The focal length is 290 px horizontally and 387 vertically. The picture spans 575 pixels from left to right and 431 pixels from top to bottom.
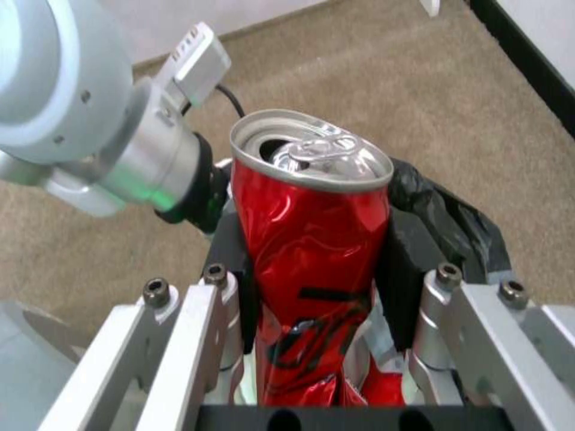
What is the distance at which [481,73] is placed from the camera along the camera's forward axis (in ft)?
2.336

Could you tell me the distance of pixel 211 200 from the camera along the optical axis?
0.268 metres

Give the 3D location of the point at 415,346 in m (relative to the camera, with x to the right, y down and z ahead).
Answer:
(0.040, 0.031, 0.093)

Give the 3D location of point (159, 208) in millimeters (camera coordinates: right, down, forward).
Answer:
(-110, -6, 249)

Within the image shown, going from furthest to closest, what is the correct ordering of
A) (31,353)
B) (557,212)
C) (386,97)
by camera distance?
(386,97) → (557,212) → (31,353)

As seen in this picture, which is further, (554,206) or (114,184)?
(554,206)

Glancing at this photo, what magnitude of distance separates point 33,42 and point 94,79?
0.094 ft

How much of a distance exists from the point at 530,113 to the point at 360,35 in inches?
16.48

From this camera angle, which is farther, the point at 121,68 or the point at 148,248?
the point at 148,248

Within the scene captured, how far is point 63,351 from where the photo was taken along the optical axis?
342 millimetres

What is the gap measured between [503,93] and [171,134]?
77.1cm

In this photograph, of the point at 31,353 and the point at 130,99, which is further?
the point at 31,353

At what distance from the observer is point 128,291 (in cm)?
55.2

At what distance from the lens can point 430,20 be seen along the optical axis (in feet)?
2.604

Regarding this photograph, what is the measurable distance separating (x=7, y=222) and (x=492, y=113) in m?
1.087

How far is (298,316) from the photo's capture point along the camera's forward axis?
9.9cm

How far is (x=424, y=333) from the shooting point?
0.088 m

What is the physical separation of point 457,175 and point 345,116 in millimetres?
258

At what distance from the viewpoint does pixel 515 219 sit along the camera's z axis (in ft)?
1.864

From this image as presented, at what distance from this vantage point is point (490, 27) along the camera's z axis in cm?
75.3

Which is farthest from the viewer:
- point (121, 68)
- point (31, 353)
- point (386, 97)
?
point (386, 97)

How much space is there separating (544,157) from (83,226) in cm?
97.5

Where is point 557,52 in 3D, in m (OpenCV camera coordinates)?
(0.572, -0.262, 0.625)
